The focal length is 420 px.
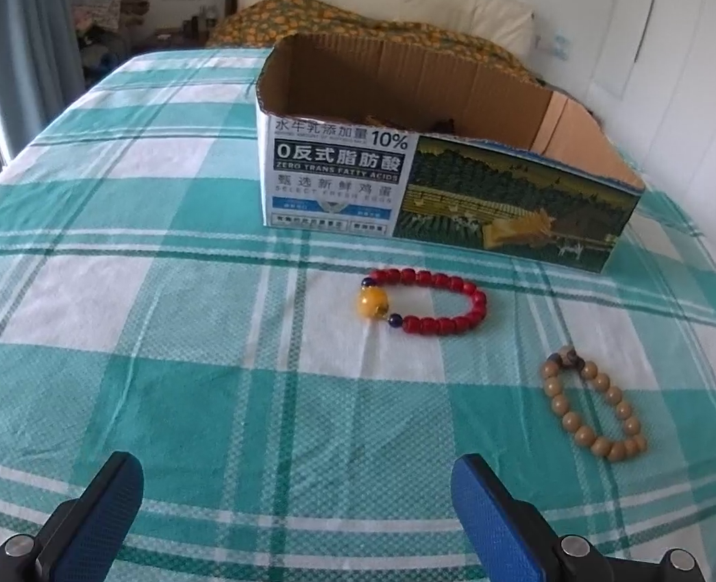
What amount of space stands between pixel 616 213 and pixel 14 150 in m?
1.904

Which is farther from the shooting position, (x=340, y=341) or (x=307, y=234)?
(x=307, y=234)

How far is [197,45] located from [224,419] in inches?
94.92

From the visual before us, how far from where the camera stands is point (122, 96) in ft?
1.437

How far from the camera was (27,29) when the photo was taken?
993 mm

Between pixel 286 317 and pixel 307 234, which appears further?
pixel 307 234

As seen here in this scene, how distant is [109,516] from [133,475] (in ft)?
0.057

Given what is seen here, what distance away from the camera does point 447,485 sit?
0.169 m

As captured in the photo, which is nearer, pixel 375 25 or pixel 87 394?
pixel 87 394

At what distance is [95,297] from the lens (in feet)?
0.676

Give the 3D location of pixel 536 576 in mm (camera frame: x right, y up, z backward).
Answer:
(36, -51, -61)

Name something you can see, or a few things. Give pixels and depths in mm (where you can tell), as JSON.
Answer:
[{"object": "red bead bracelet", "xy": [425, 300]}, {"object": "teal-and-white checked cloth", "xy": [175, 328], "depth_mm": 203}, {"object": "brown cardboard box", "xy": [442, 190], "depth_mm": 259}, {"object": "tan wooden bracelet", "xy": [593, 403]}]

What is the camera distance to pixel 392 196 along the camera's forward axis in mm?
262

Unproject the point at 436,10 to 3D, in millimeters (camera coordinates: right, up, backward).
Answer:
(485, 1550, -1943)

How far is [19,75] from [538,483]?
73.82 inches

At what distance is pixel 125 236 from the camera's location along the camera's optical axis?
24.6cm

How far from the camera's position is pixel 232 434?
0.167 m

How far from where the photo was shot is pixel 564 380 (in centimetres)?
22.6
